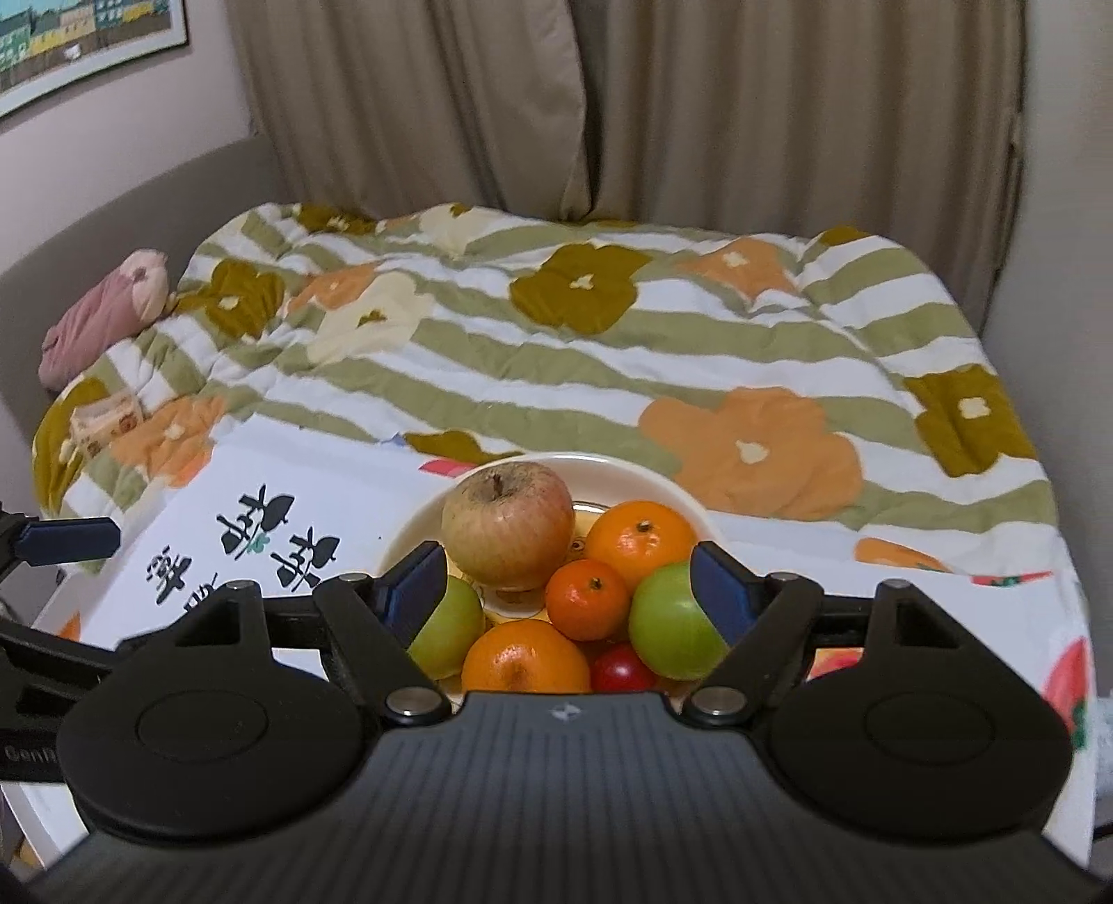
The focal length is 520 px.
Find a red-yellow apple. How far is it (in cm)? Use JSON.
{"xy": [508, 526], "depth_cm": 25.5}
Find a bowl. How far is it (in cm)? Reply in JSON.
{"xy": [630, 470], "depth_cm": 31.5}
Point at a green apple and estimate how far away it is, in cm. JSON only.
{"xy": [672, 623], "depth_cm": 20.5}
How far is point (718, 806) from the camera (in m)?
0.039
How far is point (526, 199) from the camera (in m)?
1.182
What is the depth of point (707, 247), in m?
1.066
